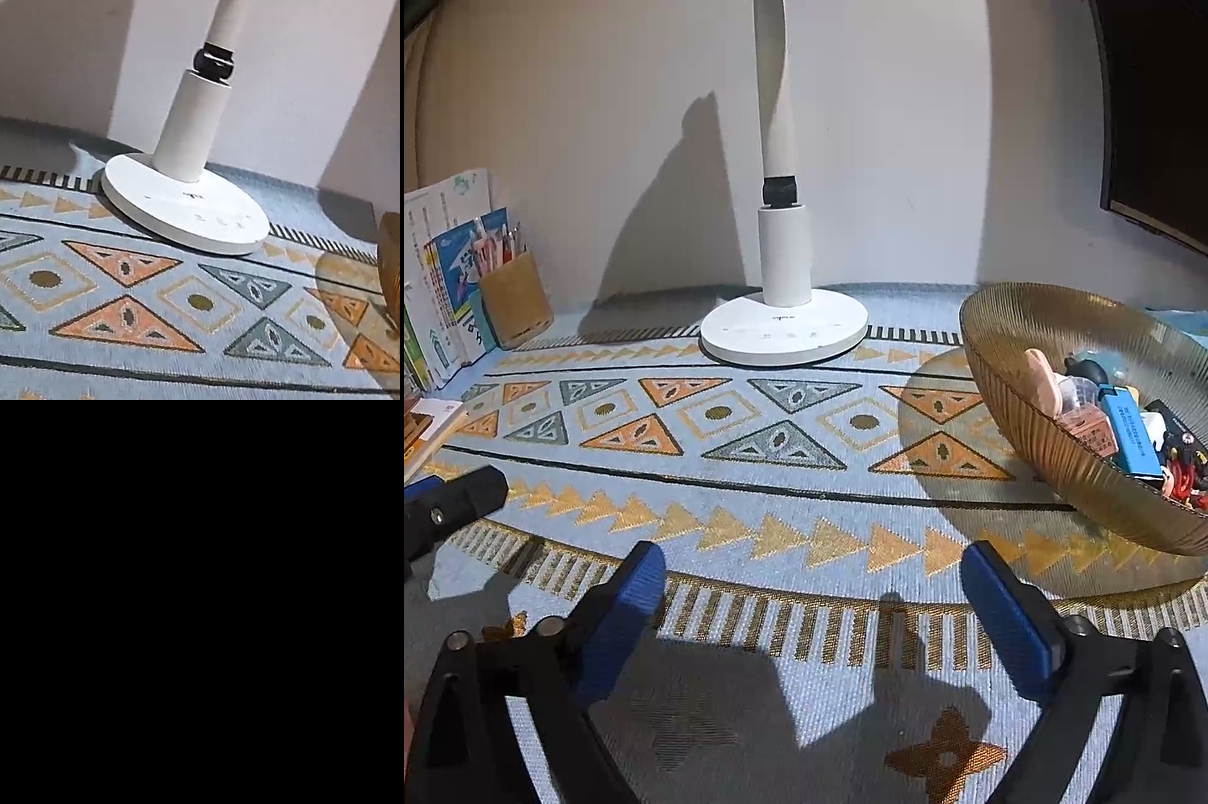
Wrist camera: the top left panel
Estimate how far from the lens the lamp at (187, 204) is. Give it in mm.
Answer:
It's 352 mm away.
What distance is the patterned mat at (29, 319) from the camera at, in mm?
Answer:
About 190 mm from the camera.
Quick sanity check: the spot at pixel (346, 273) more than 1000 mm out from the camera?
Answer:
no
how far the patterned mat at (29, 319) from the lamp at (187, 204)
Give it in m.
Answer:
Close to 0.187 m.
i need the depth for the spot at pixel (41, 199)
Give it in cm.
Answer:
30.4 cm, roughly.
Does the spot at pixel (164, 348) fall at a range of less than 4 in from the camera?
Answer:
no
